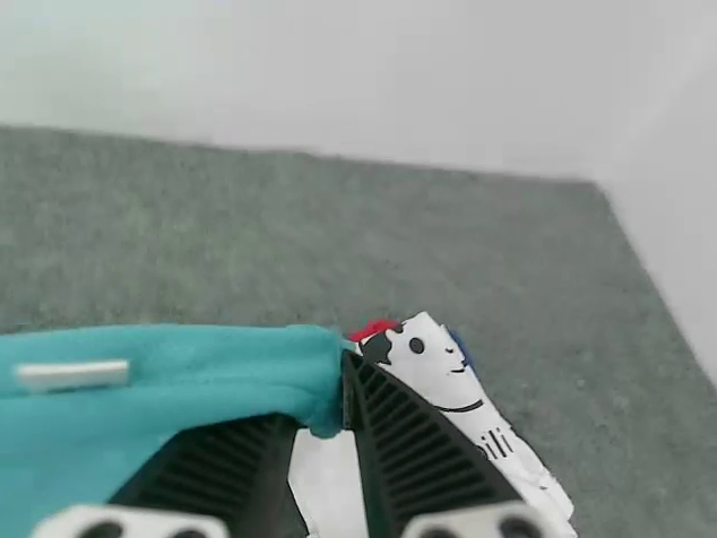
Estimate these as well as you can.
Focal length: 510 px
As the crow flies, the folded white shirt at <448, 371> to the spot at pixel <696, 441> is 10.5 inches.
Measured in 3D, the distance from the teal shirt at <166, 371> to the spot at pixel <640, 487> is 16.7 inches.
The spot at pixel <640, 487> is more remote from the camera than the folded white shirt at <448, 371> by 2.3 inches.
